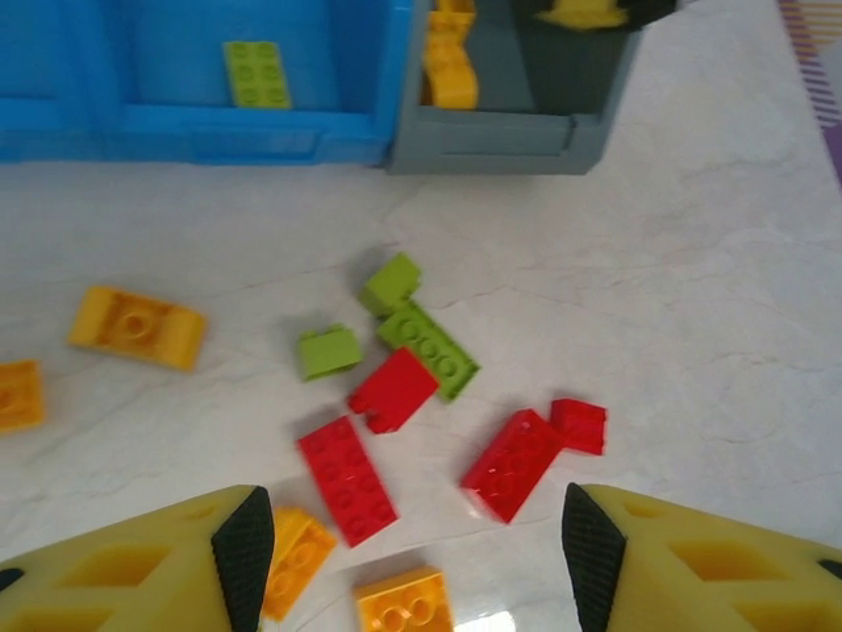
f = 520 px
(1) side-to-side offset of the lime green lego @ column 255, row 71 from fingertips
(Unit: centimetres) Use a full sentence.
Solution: The sideways correction needed to align the end effector with the lime green lego @ column 255, row 71 is 9.7 cm to the left.
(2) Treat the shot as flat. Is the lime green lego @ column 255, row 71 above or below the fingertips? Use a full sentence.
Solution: In the shot, the lime green lego @ column 255, row 71 is above the fingertips.
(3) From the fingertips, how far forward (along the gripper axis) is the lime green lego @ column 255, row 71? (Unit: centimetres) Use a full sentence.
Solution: Projected onto the approach axis, the distance from the fingertips to the lime green lego @ column 255, row 71 comes to 28.3 cm.
